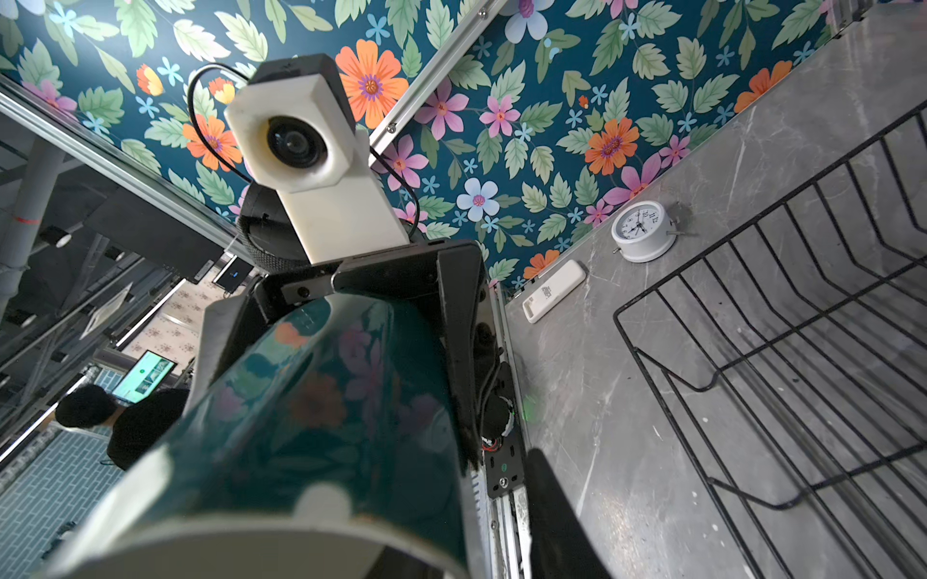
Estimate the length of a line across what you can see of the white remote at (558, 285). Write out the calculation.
Actual span ~ 13.7 cm
Edges: (525, 316), (581, 265)
Span in the image = sqrt((581 - 525)**2 + (316 - 265)**2) = 76 px
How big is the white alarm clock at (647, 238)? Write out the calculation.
Actual span ~ 9.3 cm
Edges: (628, 207), (659, 257)
Span in the image = sqrt((659 - 628)**2 + (257 - 207)**2) = 59 px
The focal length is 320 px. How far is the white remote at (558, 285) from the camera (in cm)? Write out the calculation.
Distance = focal length * actual span / span in the image = 320 * 13.7 / 76 = 57.7 cm
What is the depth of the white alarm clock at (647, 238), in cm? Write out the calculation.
Distance = focal length * actual span / span in the image = 320 * 9.3 / 59 = 50.4 cm
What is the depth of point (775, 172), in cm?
44.4
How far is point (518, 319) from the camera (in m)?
0.66
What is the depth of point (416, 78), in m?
0.54
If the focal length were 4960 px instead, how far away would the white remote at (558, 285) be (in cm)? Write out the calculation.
Distance = focal length * actual span / span in the image = 4960 * 13.7 / 76 = 894.1 cm
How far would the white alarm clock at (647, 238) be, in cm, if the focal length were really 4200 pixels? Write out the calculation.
Distance = focal length * actual span / span in the image = 4200 * 9.3 / 59 = 662.0 cm
